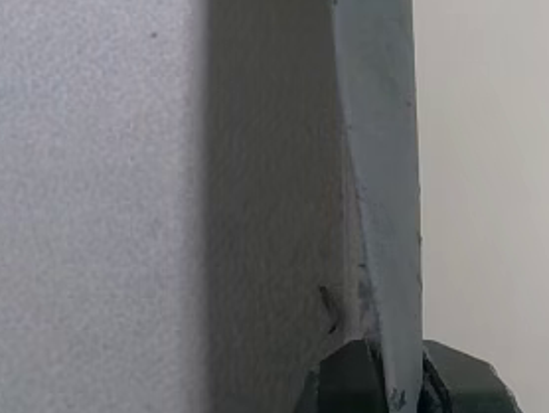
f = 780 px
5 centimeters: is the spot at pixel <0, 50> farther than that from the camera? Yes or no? Yes
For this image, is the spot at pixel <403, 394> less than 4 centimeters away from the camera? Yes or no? No
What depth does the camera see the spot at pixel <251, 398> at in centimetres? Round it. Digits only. 10
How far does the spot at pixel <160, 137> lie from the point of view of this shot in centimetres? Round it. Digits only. 12
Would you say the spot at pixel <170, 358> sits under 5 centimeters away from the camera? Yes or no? No
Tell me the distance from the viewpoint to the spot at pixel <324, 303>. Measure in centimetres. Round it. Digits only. 11
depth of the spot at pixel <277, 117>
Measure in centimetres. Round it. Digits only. 12
